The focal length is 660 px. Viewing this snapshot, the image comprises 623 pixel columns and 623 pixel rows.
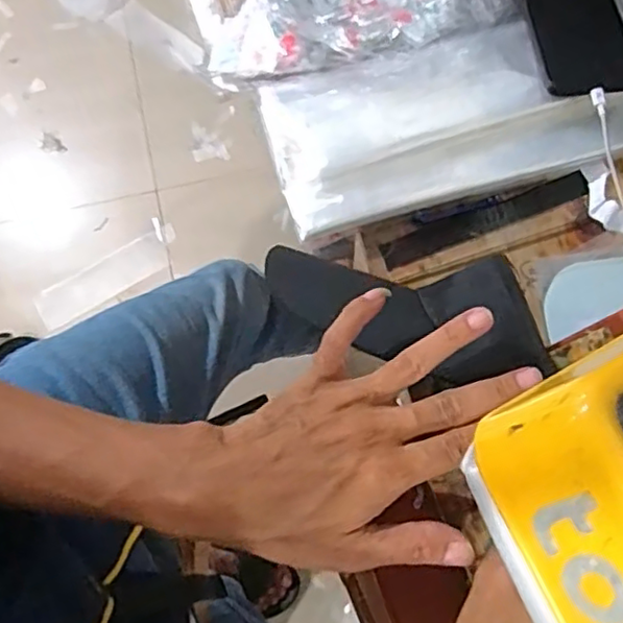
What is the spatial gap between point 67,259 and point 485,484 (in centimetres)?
135.8

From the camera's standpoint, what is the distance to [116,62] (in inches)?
58.84

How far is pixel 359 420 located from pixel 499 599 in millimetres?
110

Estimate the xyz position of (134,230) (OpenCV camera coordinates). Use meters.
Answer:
(-0.365, -0.168, 1.394)

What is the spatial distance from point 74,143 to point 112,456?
128.3 centimetres

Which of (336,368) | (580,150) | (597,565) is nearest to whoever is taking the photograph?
(597,565)

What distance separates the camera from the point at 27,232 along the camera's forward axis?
141.4 centimetres

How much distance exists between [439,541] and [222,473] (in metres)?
0.116

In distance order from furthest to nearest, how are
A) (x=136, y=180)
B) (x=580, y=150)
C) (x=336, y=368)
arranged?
(x=136, y=180) > (x=580, y=150) > (x=336, y=368)

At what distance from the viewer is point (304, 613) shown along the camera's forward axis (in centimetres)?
120.8

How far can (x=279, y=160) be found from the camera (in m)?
0.557

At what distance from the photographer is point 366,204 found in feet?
1.801

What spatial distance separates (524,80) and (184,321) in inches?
16.09

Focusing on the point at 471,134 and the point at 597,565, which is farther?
the point at 471,134

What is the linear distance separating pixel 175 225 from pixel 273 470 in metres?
1.176

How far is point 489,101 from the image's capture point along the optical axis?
1.849 feet

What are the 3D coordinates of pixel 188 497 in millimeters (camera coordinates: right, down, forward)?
(-60, 91, 327)

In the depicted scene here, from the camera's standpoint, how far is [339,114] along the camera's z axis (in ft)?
1.836

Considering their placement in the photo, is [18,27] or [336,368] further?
[18,27]

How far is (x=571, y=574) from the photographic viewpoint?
0.436 feet

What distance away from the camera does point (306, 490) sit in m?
0.331

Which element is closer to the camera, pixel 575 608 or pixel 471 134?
pixel 575 608

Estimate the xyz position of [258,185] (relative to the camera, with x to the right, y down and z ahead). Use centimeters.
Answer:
(-11.3, -27.1, 142.7)
